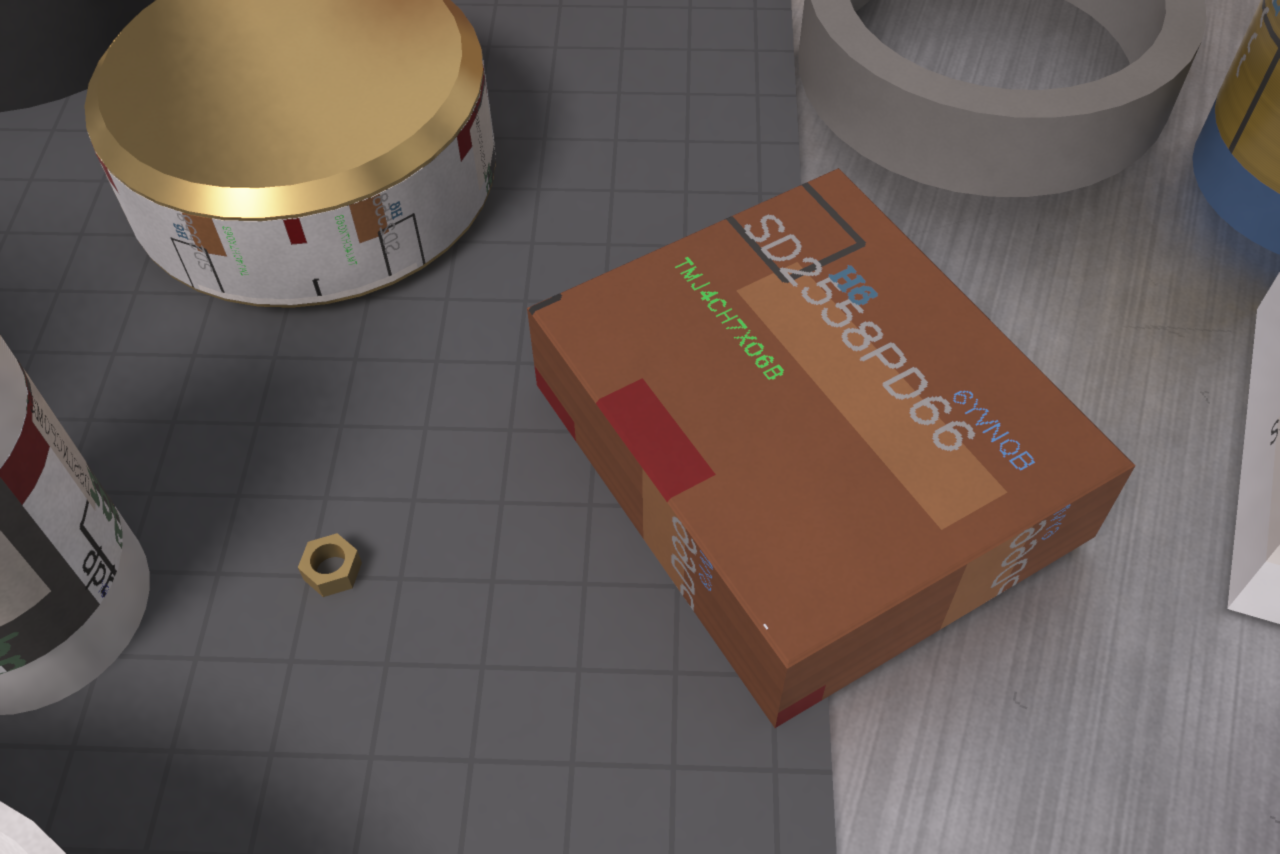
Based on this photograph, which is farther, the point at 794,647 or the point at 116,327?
the point at 116,327

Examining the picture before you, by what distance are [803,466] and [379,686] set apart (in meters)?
0.084

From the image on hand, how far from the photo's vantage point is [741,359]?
0.231 meters

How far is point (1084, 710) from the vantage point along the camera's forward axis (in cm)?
22.1

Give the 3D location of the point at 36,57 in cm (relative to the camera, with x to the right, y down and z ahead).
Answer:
(-14.6, -9.0, 30.3)

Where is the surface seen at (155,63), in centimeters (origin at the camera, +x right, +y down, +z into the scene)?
(-10.4, -7.8, 26.8)

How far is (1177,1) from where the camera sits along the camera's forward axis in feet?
0.978

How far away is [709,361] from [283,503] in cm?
8.8

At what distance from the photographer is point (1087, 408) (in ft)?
0.850

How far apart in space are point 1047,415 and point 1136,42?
0.145 m

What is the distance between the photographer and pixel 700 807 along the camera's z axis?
8.24 inches

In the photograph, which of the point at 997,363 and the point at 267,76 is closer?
the point at 997,363

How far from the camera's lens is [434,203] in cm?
26.5

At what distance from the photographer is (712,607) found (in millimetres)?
218

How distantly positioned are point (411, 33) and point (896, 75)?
0.356 feet

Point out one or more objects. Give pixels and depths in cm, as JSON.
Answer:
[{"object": "box", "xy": [819, 436], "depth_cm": 22.1}, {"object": "can", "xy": [294, 142], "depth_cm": 25.3}]

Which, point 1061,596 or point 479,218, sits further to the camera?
point 479,218

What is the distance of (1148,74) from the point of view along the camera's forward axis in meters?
0.283
